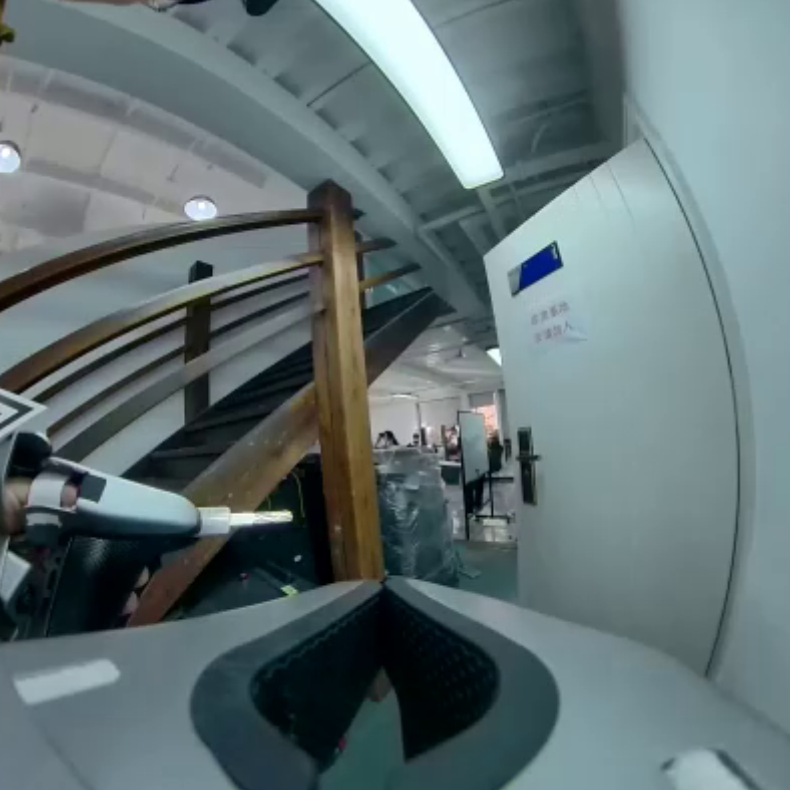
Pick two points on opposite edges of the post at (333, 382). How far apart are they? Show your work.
Actual size ~ 20.3 cm
Endpoints: (314, 384), (366, 379)
Size in the image = sqrt((366 - 314)**2 + (384 - 379)**2) = 52 px
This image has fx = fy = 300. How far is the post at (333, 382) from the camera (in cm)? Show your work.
Depth = focal length * actual size / size in the image = 300 * 20.3 / 52 = 117.1 cm
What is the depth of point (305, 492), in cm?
158.7
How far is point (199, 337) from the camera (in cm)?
190.3
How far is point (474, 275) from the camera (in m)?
2.46
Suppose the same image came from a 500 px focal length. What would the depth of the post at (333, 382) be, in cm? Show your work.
Depth = focal length * actual size / size in the image = 500 * 20.3 / 52 = 195.2 cm
